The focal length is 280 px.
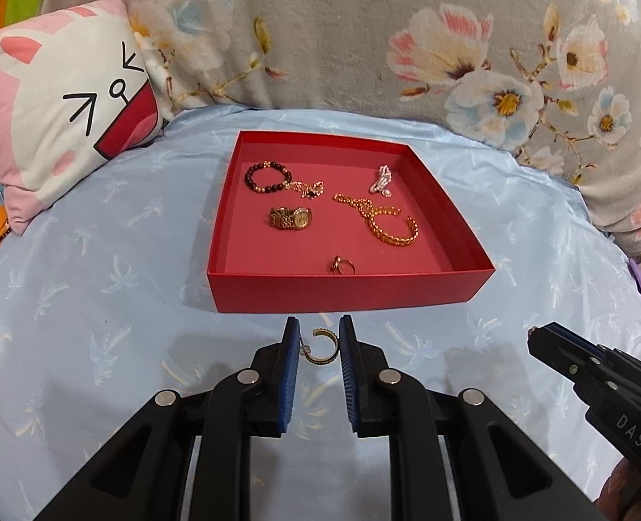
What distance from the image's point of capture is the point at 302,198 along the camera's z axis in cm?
31.7

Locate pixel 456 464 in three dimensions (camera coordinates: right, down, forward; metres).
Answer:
(0.038, 0.057, 0.054)

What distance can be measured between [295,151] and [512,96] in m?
0.444

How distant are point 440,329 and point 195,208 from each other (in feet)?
0.913

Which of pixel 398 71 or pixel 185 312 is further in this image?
pixel 398 71

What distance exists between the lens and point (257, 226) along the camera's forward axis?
0.275m

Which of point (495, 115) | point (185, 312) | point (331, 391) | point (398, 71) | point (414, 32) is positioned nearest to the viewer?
point (331, 391)

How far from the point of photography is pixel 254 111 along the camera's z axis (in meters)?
0.446

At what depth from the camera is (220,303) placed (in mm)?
194

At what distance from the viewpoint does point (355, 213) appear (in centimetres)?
31.4

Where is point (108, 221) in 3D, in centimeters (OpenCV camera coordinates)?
(-24.3, -4.2, 24.5)

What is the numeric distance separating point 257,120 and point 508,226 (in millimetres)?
437

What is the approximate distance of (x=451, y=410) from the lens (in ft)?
0.220

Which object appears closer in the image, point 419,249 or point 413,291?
point 413,291

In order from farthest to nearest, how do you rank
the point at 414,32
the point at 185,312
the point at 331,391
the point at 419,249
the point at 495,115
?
the point at 495,115, the point at 414,32, the point at 419,249, the point at 185,312, the point at 331,391

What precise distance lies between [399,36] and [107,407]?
584 millimetres

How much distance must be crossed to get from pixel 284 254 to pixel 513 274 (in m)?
0.285

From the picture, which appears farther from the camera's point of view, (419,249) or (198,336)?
(419,249)

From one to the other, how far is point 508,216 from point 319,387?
1.292ft

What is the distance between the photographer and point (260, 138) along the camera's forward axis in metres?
0.334

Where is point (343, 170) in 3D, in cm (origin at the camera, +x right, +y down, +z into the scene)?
(3.3, -12.7, 37.3)

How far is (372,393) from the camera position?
0.247ft

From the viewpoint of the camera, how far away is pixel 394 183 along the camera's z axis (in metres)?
0.373
